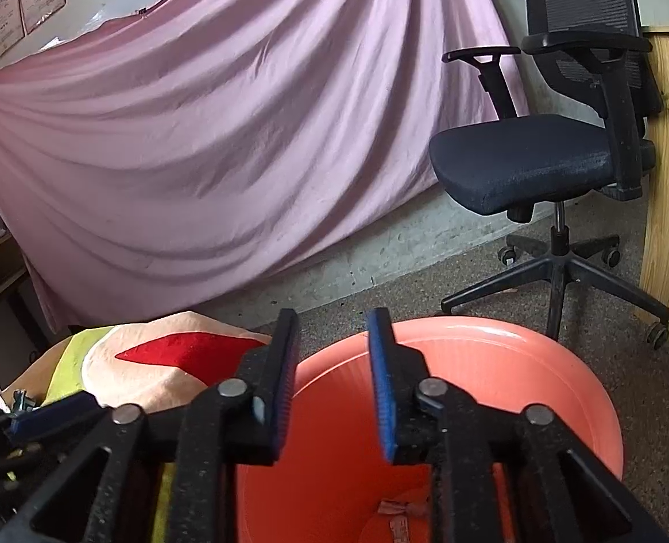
Q: What depth does the camera see the spot at pixel (x=491, y=226) at? Tell me briefly.
A: Close to 50.1 in.
Q: Which of these is closer to the viewer: the spot at pixel (x=497, y=88) or the spot at pixel (x=441, y=220)? Tell me briefly.
A: The spot at pixel (x=497, y=88) is closer.
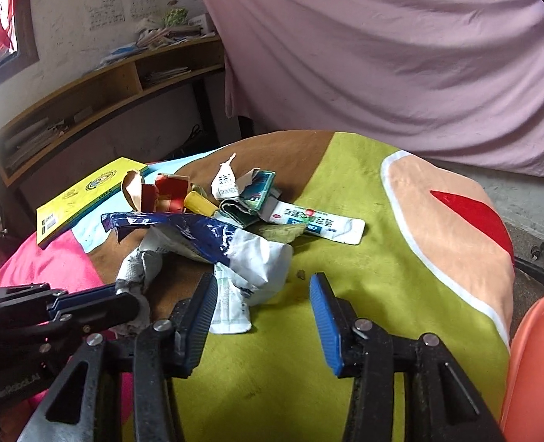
Q: What depth does the camera see the spot at pixel (x=272, y=366) at? Tell me briefly.
A: Close to 4.0 in.
Q: Which of these is closer to the viewer: the spot at pixel (x=275, y=93) or the spot at pixel (x=406, y=347)? Tell me briefly.
A: The spot at pixel (x=406, y=347) is closer.
